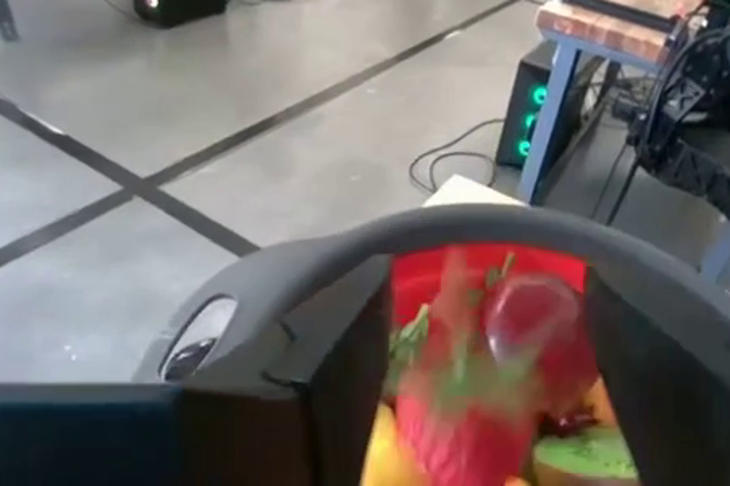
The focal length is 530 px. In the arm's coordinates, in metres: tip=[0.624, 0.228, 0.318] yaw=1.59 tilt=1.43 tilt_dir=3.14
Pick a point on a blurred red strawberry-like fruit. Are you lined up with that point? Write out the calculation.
Blurred red strawberry-like fruit: at (530, 333)
Going straight down, the gripper lands at: (451, 446)
Gap right in the picture ≈ 0.023 m
Gap up in the picture ≈ 0.036 m
Picture right, in the arm's axes = (cos(yaw), sin(yaw)) = (cos(1.59), sin(1.59)) = (-0.019, 1.000)
Picture up, in the arm's axes = (-sin(yaw), cos(yaw)) = (-1.000, -0.019)
Move = gap right × picture right + gap up × picture up = 0.023 × (-0.019, 1.000) + 0.036 × (-1.000, -0.019) = (-0.036, 0.022) m
Target = tip + move = (0.624, 0.228) + (-0.036, 0.022) = (0.588, 0.250) m
Length of the move = √((-0.036)² + 0.022²) = 0.042 m
Lined up (within 0.02 m)? 0.042 ≥ 0.02, so no
